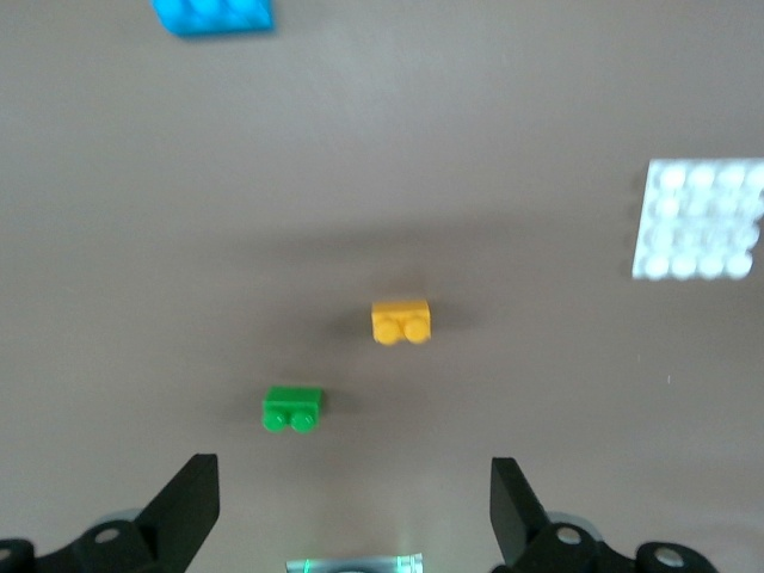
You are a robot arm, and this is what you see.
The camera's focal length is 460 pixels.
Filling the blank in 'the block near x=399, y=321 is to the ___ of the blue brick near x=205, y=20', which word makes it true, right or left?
right

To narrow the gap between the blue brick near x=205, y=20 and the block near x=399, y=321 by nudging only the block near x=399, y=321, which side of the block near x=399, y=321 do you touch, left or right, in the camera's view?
right

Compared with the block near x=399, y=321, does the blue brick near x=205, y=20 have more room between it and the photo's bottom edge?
yes

